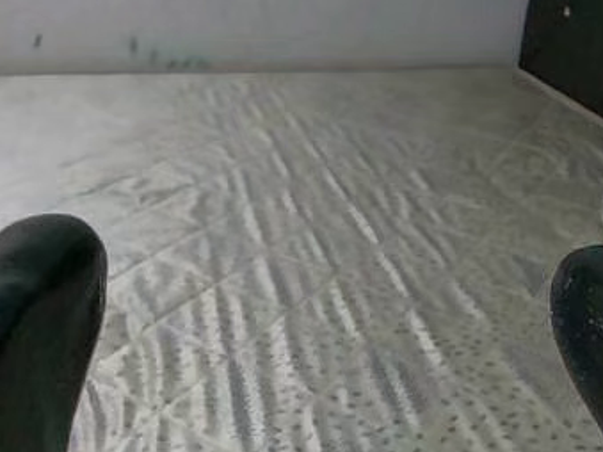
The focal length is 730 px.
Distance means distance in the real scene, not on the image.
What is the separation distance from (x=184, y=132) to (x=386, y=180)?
354mm

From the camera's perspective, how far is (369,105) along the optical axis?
4.512ft

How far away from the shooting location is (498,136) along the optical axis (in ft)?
4.197

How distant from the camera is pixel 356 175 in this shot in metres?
1.101

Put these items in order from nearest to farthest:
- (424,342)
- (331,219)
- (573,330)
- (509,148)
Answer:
(573,330), (424,342), (331,219), (509,148)

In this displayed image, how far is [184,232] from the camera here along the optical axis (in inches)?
36.22

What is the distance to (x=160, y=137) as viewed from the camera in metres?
1.188

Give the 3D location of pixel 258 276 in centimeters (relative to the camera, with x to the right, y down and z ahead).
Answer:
(-4.9, 5.8, 83.6)

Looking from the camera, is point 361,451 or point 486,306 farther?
point 486,306

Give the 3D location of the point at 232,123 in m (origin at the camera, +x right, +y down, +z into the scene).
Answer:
(-0.120, -0.176, 1.263)

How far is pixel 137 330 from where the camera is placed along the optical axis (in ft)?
2.426

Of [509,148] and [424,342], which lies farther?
[509,148]

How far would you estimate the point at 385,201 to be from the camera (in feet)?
3.364

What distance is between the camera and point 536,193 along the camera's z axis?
1080 mm

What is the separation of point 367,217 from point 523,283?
0.223 m

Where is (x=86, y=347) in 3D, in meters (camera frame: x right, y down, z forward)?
(-0.029, 0.016, 0.098)

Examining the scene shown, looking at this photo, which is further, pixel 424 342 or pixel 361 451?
pixel 424 342

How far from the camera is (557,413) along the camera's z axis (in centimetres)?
66.3

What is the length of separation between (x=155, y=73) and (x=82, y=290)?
1.461 metres

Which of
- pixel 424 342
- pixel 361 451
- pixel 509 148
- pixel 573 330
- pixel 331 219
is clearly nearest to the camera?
pixel 573 330

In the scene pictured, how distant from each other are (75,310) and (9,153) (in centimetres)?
109.8

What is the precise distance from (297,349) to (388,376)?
0.092 m

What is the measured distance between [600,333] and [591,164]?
1.180 meters
